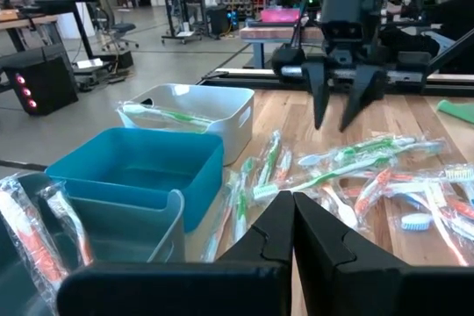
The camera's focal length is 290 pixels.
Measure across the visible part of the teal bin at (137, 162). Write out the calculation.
Physical size ≈ 19.4 cm
Edge pixels: (82, 146), (218, 189)
Apparent size = √((218 − 82)² + (189 − 146)²) = 143 px
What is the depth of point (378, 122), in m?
0.555
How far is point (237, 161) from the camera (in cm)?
45.6
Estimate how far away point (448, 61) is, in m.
0.620
